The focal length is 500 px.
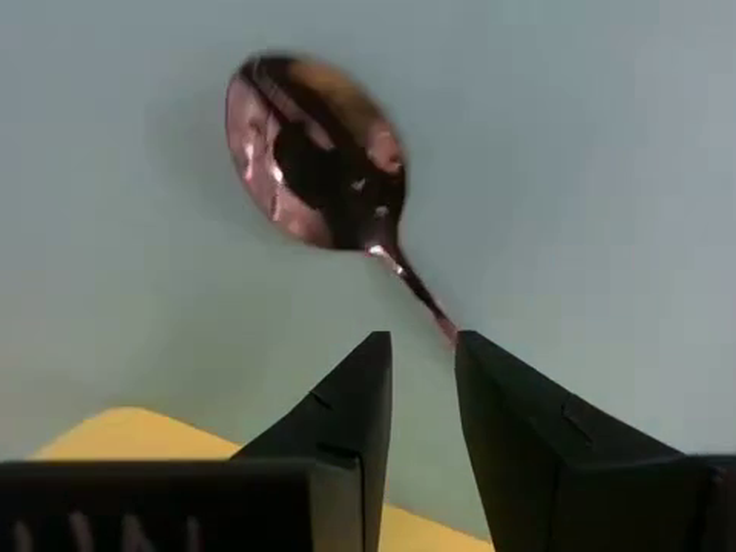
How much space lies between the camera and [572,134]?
0.465 ft

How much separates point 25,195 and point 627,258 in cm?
17.7

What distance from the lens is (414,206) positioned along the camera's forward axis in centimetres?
14.5

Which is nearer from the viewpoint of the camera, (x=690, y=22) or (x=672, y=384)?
(x=690, y=22)

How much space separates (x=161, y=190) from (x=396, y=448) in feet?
0.35

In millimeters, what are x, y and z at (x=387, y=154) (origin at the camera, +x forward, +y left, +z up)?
(135, -5, 33)

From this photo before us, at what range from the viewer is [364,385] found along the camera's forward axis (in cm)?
7.8

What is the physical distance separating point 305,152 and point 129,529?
0.358ft

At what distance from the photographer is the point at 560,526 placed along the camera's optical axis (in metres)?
0.06

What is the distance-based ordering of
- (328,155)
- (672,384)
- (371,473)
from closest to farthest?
(371,473)
(328,155)
(672,384)

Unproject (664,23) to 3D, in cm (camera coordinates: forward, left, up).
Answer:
(13.6, -8.4, 7.1)

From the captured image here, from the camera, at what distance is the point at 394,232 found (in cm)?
14.1

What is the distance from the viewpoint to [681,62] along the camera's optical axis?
0.453ft

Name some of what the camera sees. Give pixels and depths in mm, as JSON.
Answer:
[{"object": "dark-handled spoon", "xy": [316, 161], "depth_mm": 133}]

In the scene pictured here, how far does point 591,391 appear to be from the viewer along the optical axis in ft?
0.52

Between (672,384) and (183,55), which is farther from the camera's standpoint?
(672,384)

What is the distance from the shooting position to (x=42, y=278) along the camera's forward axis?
5.77 inches

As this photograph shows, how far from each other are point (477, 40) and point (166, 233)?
0.10 meters
